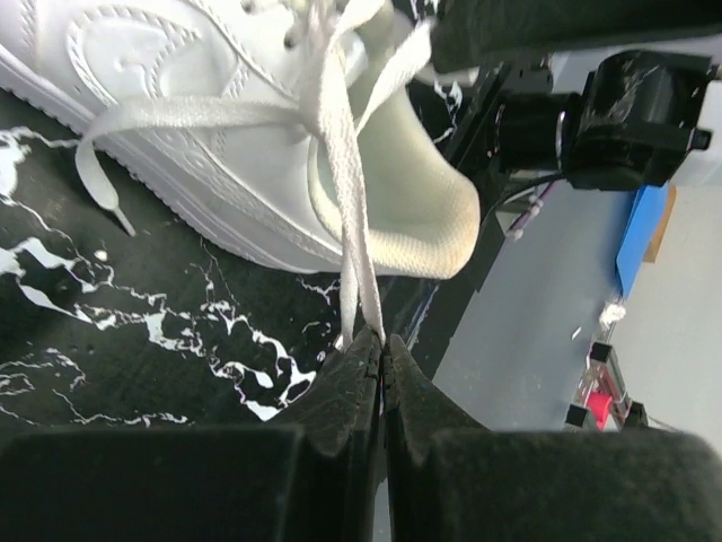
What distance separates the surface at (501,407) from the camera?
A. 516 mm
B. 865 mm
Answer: A
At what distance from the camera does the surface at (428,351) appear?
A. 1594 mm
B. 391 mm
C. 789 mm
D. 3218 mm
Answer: B
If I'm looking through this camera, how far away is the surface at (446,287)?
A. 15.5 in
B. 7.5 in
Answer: A
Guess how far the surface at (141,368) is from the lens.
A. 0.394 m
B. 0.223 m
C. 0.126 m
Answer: B
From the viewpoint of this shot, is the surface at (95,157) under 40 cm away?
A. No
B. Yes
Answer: B
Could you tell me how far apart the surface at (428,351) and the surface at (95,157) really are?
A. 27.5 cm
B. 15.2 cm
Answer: A
